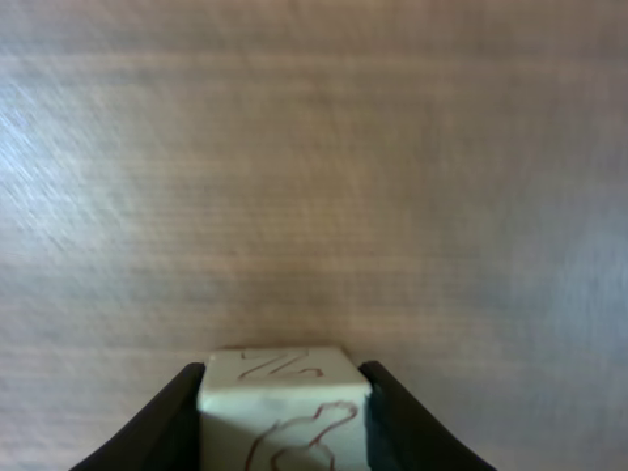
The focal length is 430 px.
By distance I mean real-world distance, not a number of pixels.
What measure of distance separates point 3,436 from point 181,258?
63mm

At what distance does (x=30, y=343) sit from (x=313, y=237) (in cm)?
7.4

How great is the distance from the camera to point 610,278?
0.355 feet

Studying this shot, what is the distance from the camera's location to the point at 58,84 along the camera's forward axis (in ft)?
0.315

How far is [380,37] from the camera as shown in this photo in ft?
0.330

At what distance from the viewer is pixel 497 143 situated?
0.104m

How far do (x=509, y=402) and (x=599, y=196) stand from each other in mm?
55

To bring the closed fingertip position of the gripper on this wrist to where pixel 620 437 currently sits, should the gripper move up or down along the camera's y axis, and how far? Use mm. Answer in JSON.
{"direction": "down", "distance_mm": 17}

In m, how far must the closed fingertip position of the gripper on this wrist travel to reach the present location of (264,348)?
0.012

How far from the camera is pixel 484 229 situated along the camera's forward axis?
0.105 m

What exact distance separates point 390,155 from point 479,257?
0.033 meters

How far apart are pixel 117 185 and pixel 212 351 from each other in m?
0.046

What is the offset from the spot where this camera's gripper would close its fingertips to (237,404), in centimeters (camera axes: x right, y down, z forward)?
(-0.7, -0.4, -2.0)

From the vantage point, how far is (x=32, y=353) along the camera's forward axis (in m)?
0.099

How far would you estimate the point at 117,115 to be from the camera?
9.7 cm

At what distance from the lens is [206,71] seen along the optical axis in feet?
0.323

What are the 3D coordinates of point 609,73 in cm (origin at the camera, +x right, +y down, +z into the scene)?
(7.1, -3.9, 10.5)

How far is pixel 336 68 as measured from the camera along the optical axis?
0.330 feet

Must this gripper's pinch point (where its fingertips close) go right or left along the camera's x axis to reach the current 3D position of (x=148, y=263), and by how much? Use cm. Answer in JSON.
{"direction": "left", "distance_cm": 3.3}

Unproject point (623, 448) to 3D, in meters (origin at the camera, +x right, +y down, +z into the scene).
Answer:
(0.078, 0.054, 0.111)

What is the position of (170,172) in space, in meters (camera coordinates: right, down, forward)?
(-0.034, -0.015, 0.099)

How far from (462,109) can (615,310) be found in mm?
63
